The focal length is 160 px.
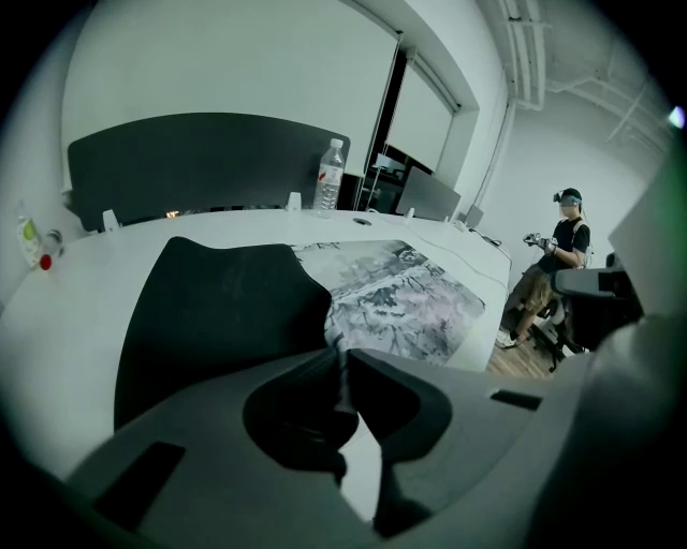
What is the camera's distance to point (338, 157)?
38.6 centimetres

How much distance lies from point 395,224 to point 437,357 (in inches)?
21.65

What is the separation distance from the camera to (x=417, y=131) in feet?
2.666

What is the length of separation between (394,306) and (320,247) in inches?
7.32

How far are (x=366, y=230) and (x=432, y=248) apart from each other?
23.6 centimetres

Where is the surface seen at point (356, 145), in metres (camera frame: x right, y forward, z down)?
(0.069, 0.637, -0.590)

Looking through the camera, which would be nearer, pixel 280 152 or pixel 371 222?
pixel 280 152

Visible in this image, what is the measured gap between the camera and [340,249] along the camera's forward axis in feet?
1.110

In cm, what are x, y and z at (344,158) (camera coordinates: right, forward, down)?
(0.7, 45.7, -36.7)

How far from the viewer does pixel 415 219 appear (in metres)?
0.853

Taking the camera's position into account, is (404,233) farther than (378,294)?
Yes

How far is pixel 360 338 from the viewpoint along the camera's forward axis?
0.176m

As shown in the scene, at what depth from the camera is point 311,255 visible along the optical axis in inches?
11.52

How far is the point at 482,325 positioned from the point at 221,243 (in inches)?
19.93

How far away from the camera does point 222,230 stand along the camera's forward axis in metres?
0.300

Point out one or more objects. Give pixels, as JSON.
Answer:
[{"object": "person", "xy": [558, 258]}]

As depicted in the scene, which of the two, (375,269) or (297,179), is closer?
(375,269)

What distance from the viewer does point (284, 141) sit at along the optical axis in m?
0.339
